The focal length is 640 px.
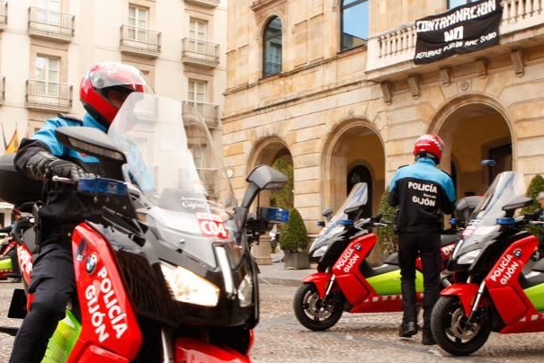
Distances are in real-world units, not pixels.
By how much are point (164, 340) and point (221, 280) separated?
26 cm

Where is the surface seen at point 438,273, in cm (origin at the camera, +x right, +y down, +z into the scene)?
(152, 84, 582)

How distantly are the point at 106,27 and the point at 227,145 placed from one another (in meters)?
12.1

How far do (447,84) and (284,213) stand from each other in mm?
13872

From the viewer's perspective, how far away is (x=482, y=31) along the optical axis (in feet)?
46.7

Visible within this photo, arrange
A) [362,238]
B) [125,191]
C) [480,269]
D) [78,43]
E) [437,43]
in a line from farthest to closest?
1. [78,43]
2. [437,43]
3. [362,238]
4. [480,269]
5. [125,191]

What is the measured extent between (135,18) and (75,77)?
453 cm

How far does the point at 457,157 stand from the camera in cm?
2027

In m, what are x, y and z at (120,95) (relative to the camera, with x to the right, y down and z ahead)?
(-0.65, -0.37, 2.81)

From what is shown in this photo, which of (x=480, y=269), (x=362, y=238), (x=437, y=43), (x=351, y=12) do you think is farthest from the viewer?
(x=351, y=12)

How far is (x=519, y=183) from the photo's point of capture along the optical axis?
5.51 meters

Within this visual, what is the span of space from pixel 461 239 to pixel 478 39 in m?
10.0

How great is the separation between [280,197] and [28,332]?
18045 millimetres

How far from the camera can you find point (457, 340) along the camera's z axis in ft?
16.4

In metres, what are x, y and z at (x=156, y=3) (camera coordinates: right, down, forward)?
(-5.66, -8.76, 32.59)

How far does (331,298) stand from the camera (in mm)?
6579

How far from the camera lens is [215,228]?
7.25 feet

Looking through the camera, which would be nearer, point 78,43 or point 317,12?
point 317,12

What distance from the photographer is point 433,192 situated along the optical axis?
19.0 ft

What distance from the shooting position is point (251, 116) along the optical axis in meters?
21.4

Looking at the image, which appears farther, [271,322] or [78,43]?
[78,43]

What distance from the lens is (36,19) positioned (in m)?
29.1

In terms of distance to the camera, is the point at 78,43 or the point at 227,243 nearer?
the point at 227,243
